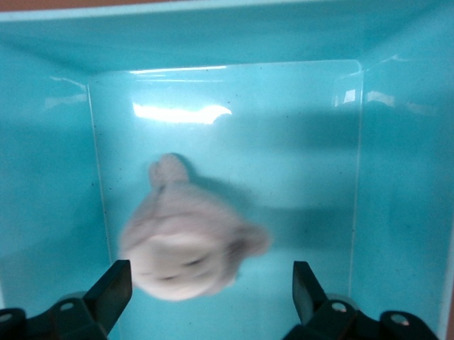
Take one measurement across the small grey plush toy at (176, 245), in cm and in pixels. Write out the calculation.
Real span ≈ 8.7 cm
Edges: (141, 288), (217, 197)
Span in the image = √((217 - 141)² + (288 - 197)²) = 119 px
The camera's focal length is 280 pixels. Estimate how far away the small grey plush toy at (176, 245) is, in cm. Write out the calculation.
Distance from the camera = focal length × real span / span in the image = 280 × 8.7 / 119 = 20.5 cm
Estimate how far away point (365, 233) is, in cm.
21.3
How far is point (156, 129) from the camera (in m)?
0.23
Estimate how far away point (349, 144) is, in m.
0.22
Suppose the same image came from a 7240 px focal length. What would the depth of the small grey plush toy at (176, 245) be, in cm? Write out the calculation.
Distance from the camera = focal length × real span / span in the image = 7240 × 8.7 / 119 = 529.3 cm
